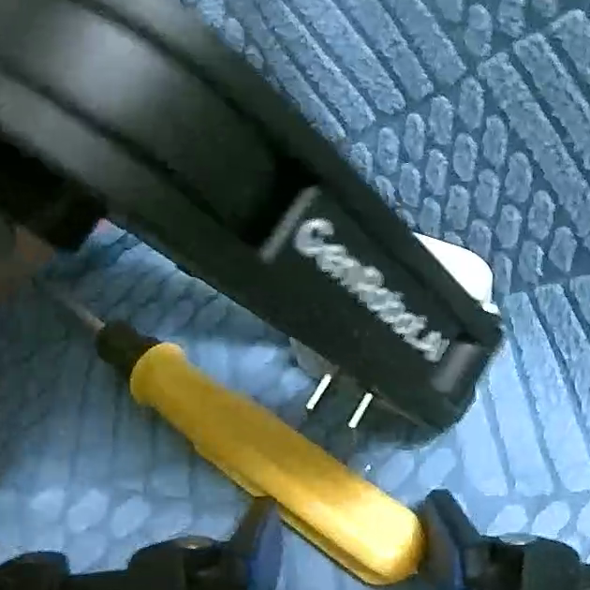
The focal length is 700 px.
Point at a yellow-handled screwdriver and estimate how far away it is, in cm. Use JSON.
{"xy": [282, 462], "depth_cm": 16.5}
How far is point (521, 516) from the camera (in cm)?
16.9
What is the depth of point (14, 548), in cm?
16.8
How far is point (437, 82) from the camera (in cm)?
16.9
